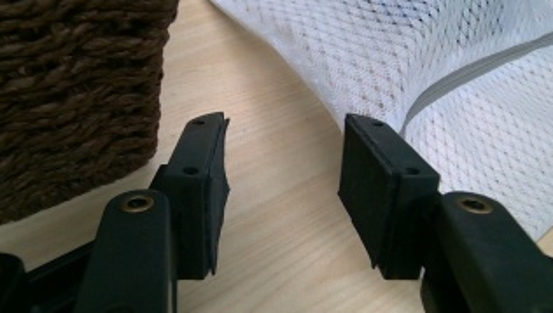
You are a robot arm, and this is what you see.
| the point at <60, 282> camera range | 6.6 centimeters. |
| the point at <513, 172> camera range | 21.9 centimeters. |
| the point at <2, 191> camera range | 11.0 centimeters. |
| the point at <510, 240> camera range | 6.6 centimeters. |
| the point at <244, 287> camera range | 14.4 centimeters. |
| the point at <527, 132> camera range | 23.7 centimeters. |
